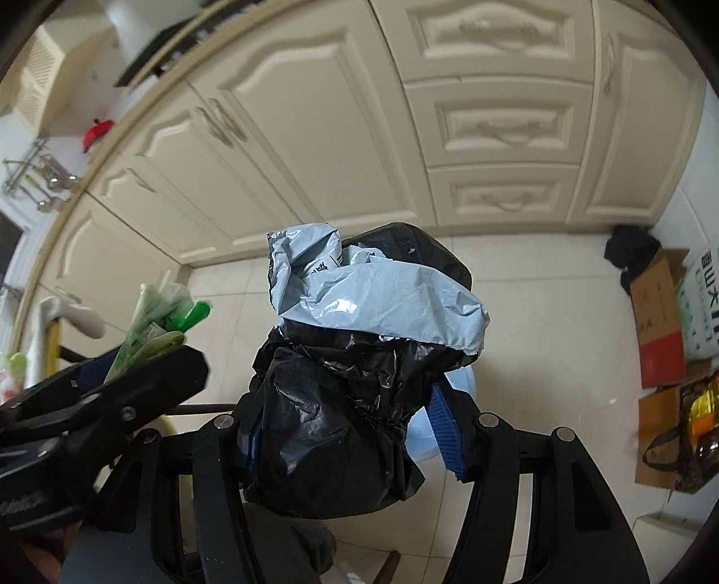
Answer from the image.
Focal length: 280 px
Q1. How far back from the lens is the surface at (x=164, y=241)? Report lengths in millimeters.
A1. approx. 1004 mm

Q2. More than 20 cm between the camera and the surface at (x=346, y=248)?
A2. no

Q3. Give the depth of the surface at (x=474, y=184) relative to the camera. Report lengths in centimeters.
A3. approx. 60 cm

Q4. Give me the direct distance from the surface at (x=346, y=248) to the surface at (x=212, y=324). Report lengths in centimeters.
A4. approx. 113 cm

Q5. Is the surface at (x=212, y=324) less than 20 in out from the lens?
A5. no

